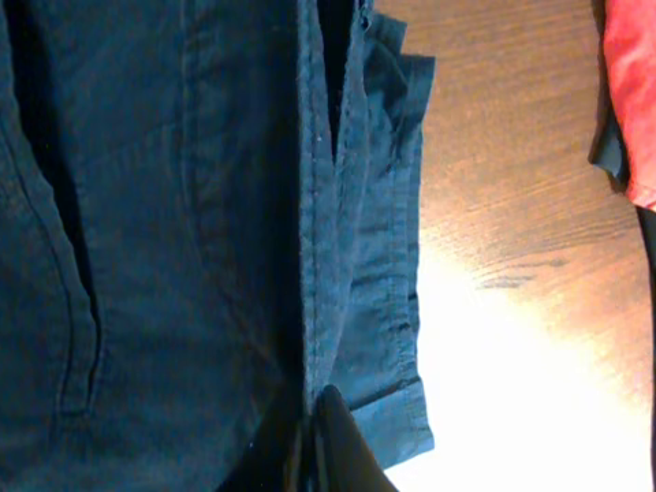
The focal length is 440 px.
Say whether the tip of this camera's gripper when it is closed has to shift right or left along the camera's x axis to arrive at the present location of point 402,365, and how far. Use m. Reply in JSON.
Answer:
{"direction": "right", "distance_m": 0.058}

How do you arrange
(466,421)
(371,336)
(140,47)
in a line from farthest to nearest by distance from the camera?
1. (466,421)
2. (371,336)
3. (140,47)

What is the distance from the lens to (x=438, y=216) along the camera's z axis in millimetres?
317

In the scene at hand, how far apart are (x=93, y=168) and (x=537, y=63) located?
320 millimetres

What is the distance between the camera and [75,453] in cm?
24.4

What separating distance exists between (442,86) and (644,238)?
25.5cm

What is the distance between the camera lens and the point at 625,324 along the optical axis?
16.35 inches

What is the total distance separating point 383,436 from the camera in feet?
1.032

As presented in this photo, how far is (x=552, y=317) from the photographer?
0.376 m

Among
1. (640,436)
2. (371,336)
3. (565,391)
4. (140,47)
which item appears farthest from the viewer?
(640,436)

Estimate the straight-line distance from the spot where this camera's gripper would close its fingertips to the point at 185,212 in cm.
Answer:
17.8

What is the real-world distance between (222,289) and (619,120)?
13.33 inches

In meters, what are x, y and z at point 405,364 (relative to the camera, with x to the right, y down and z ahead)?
(0.054, 0.084, 0.318)

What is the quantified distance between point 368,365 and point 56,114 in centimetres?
24.2

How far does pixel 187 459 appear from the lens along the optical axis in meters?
0.255

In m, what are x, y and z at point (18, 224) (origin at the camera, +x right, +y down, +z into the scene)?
(-0.163, -0.011, 0.224)

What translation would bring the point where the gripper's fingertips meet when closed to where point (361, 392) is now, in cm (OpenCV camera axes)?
(2.8, 6.6, 21.0)

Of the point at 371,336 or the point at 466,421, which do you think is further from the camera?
the point at 466,421

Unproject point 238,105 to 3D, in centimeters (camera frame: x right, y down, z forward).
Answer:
(-5.1, -7.9, 24.7)

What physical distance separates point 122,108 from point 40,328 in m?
0.129

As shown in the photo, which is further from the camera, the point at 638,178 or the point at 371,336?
the point at 638,178

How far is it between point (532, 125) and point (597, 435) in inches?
11.43

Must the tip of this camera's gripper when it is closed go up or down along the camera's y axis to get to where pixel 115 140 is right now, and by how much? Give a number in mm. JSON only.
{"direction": "up", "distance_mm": 92}

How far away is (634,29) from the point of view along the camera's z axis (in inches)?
13.76

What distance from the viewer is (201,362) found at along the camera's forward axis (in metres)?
0.256

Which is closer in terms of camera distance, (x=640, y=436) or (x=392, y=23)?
(x=392, y=23)

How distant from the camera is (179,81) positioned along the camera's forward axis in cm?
23.9
